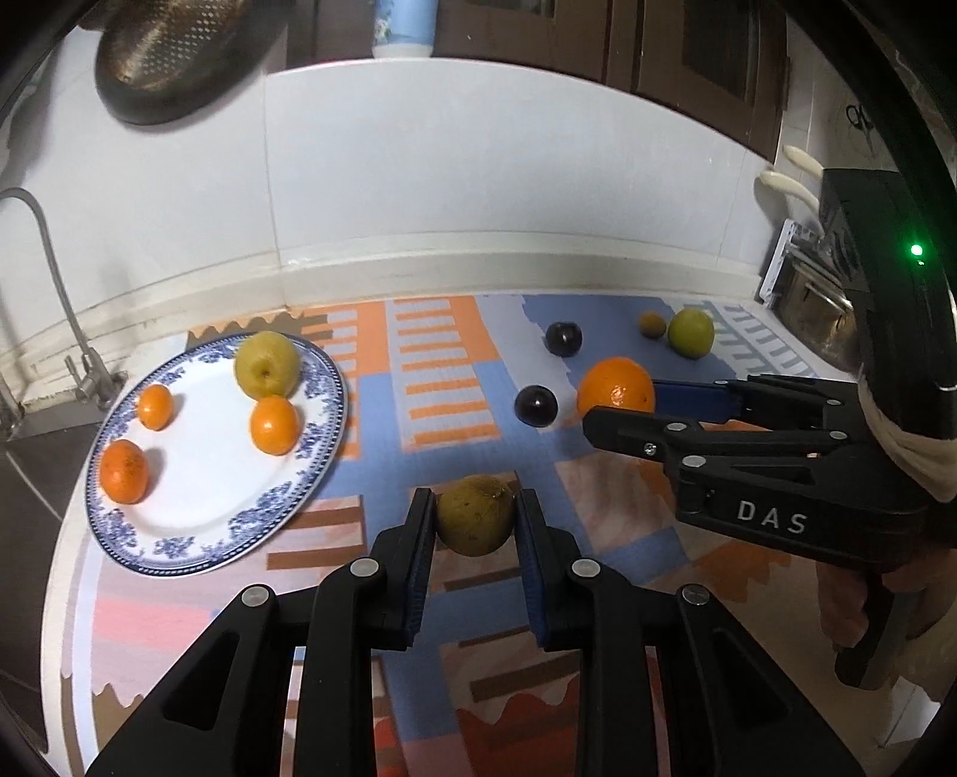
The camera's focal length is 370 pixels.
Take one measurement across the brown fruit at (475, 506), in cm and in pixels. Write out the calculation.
Actual span ~ 2.6 cm
Endpoints: (474, 474), (477, 557)
Span in the image = sqrt((477 - 474)**2 + (557 - 474)**2) = 83 px
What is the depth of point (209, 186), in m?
0.24
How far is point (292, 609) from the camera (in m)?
0.07
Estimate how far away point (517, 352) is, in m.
0.30
